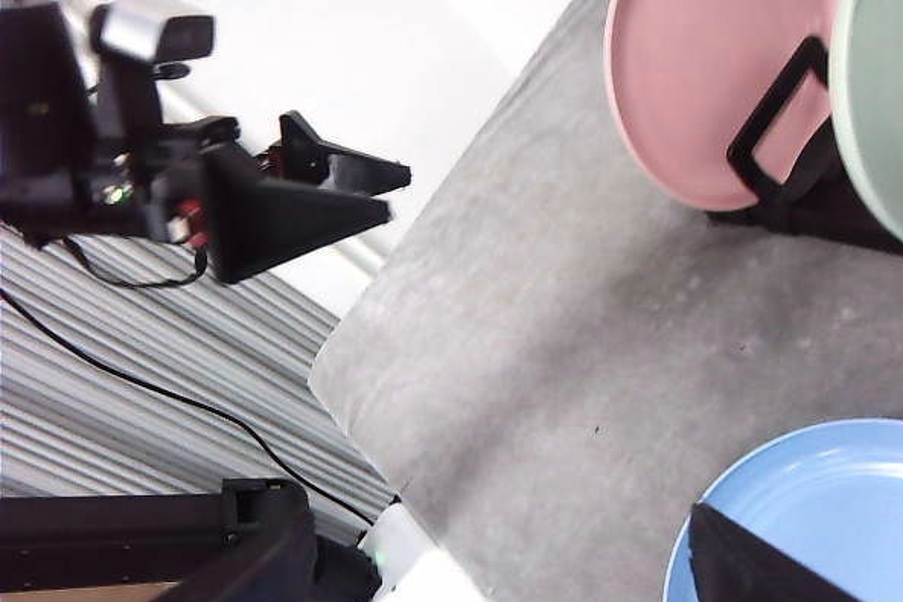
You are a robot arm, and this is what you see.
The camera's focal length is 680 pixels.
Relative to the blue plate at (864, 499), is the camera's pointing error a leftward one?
Yes.
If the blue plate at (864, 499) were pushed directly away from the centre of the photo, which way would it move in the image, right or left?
Right.
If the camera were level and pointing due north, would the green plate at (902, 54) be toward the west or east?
East.
